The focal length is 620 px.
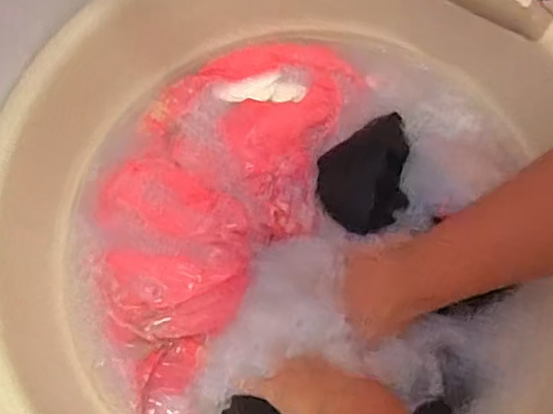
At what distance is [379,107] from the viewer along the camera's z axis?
19.34 inches

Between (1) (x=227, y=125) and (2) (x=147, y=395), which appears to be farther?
(1) (x=227, y=125)

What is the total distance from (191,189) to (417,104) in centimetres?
18.5

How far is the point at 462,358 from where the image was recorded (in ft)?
1.398

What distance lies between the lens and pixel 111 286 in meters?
0.456

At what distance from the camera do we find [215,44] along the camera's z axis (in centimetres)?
50.1

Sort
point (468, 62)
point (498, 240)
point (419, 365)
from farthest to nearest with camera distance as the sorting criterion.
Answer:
1. point (468, 62)
2. point (419, 365)
3. point (498, 240)

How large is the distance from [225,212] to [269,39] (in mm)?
144

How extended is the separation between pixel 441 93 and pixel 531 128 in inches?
2.82

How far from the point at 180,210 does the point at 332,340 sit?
0.148 meters

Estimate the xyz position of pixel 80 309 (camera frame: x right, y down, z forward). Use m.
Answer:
(-0.143, 0.075, 0.450)

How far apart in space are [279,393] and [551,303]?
0.195 m

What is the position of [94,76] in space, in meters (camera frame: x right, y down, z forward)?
(-0.135, -0.096, 0.471)

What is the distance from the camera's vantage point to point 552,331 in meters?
0.405

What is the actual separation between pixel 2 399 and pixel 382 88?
347 mm

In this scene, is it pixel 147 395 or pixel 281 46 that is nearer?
pixel 147 395

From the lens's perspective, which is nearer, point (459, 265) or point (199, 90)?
point (459, 265)

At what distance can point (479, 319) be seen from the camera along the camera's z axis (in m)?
0.426

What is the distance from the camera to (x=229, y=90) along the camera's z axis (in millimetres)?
497

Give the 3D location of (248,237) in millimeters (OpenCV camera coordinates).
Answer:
(-21, 24, 471)

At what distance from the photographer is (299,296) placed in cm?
46.4

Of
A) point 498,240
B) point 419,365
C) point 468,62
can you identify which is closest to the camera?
point 498,240

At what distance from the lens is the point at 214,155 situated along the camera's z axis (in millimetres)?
473
